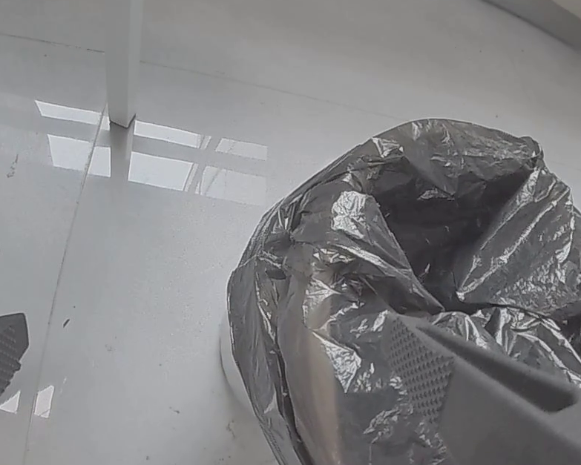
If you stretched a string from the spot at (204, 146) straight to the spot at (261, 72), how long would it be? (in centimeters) 15.0 centimeters
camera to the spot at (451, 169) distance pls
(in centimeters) 22.8 centimeters
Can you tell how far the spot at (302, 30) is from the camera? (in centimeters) 55.1 centimeters
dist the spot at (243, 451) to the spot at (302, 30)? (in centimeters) 55.9 centimeters
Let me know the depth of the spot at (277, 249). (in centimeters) 17.4 centimeters
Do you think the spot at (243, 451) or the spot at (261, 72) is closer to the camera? the spot at (243, 451)
